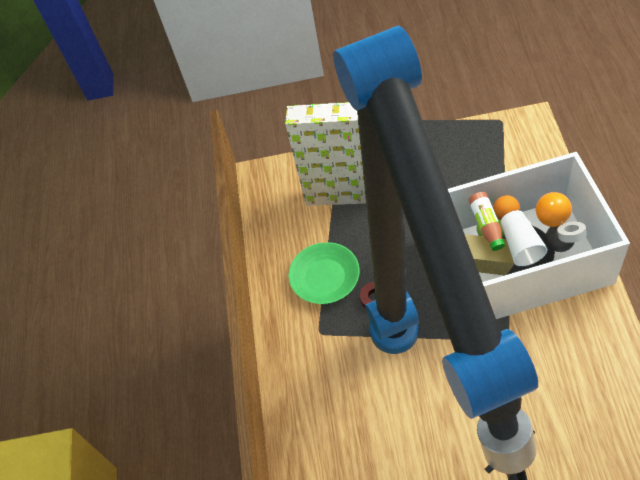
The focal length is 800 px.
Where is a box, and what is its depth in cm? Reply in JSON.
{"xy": [327, 153], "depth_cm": 186.5}
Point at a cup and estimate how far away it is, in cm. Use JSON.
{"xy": [522, 239], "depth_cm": 171.0}
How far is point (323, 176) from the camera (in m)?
1.939
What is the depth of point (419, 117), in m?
1.032
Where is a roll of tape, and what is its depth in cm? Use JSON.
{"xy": [572, 232], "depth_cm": 174.9}
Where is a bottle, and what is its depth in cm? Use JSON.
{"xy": [487, 220], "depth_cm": 176.1}
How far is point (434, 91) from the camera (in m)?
3.382
